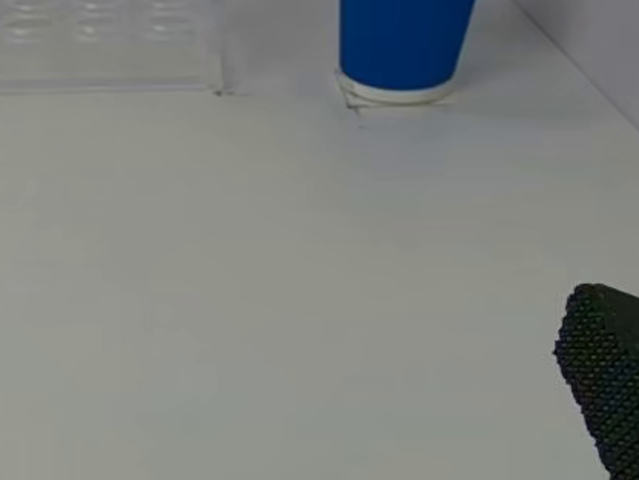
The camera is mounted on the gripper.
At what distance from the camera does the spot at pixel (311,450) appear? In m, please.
0.310m
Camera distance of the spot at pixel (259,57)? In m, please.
0.581m
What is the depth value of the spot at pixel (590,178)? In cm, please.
48.3cm
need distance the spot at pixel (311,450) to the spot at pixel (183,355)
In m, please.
0.062m
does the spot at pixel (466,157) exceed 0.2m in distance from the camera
yep
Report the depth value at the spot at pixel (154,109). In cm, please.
51.4cm
